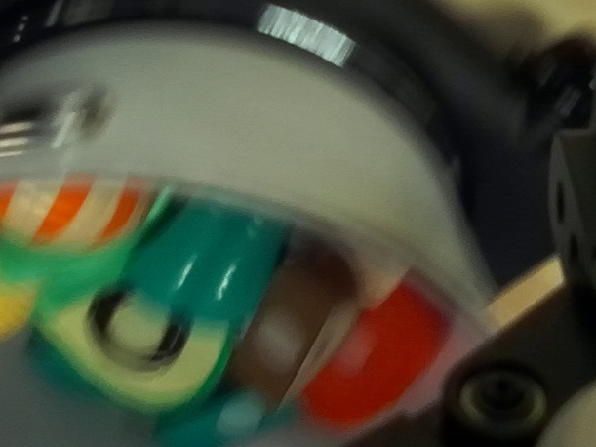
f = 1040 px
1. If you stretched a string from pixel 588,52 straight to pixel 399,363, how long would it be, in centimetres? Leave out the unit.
11.3
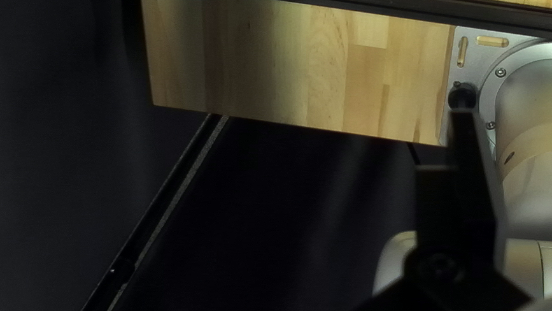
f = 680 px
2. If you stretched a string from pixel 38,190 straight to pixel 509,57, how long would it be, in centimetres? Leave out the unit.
44.8
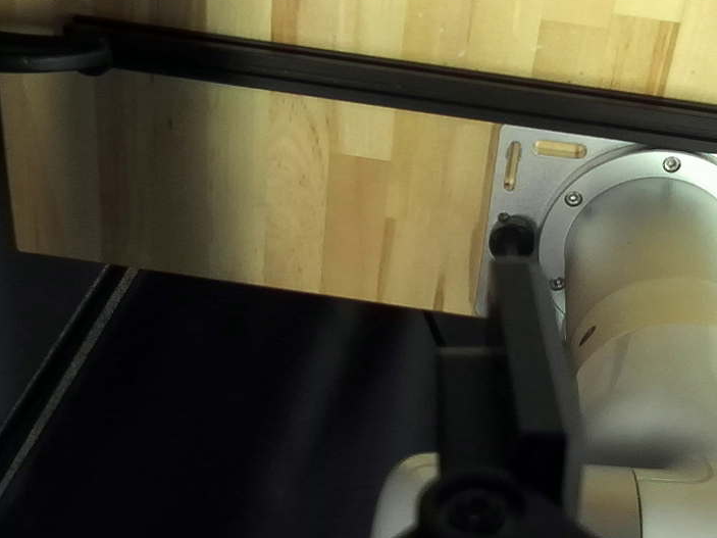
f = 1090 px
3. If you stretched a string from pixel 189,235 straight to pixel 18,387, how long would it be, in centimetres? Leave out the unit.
28.4
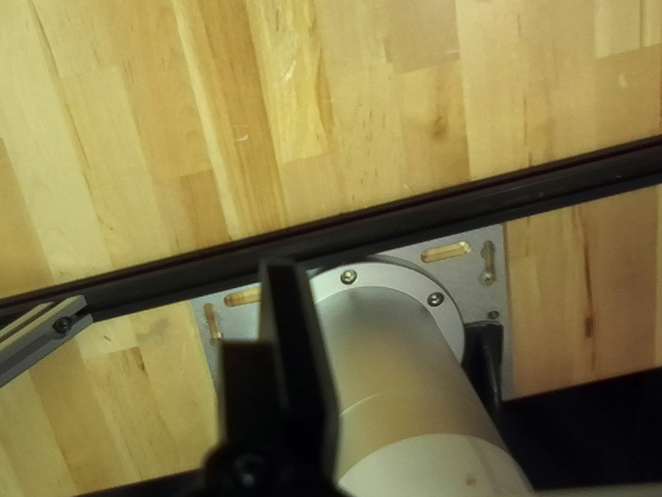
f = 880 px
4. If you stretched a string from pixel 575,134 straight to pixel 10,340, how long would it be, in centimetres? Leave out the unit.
32.9
